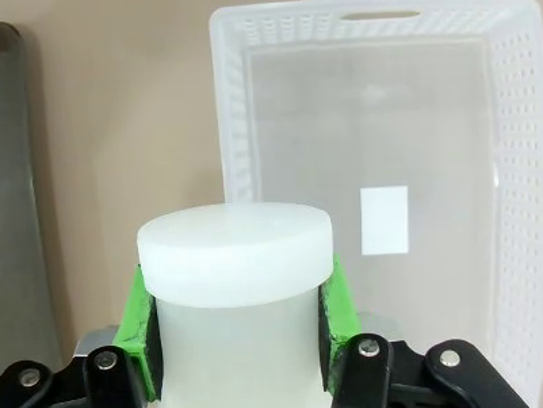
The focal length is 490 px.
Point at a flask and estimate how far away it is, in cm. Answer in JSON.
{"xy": [232, 262], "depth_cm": 11.7}
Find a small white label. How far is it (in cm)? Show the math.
Location: (385, 220)
Opposite edges: (384, 187), (384, 254)
Size in the image = 254 - 187 = 67 px
True size: about 5.1 cm
Depth = focal length * true size / size in the image = 490 * 5.1 / 67 = 37.3 cm
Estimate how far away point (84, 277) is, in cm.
38.6
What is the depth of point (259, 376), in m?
0.123
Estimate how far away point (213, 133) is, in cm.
36.5
